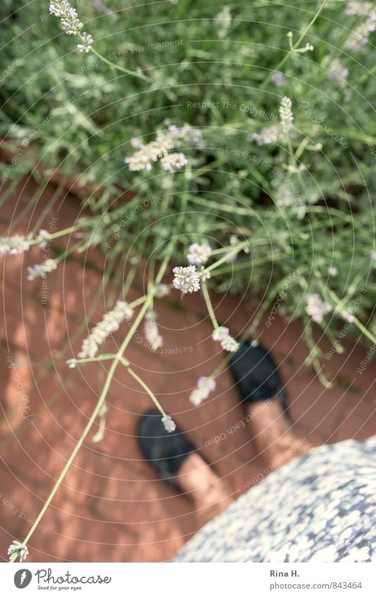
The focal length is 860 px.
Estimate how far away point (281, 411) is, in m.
1.785
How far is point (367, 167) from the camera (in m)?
1.619
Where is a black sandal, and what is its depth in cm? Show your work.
Pixel: (163, 446)
Edge pixels: (145, 413), (179, 490)
Size in pixels = √((179 − 145)² + (490 − 413)²) = 84 px
Physical size ≈ 17.0 cm
Distance from the camera = focal length × physical size / size in pixels = 860 × 17.0 / 84 = 174.0 cm
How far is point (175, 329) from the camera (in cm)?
173.1
